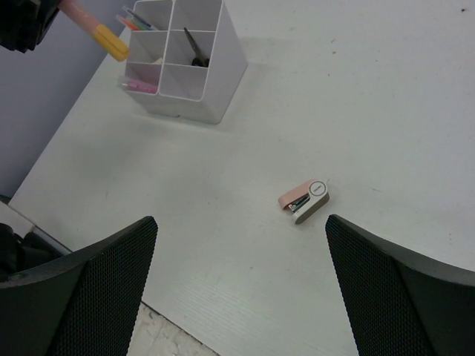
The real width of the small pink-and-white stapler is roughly 5.5 centimetres.
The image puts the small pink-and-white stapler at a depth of 37.9 centimetres.
